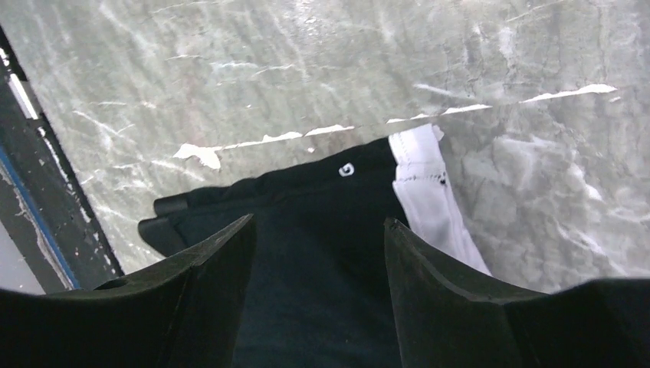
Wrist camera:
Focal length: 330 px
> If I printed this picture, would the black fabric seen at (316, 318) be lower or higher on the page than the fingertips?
The black fabric seen at (316, 318) is lower in the picture.
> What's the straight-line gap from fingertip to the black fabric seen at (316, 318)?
Something like 8.3 centimetres.
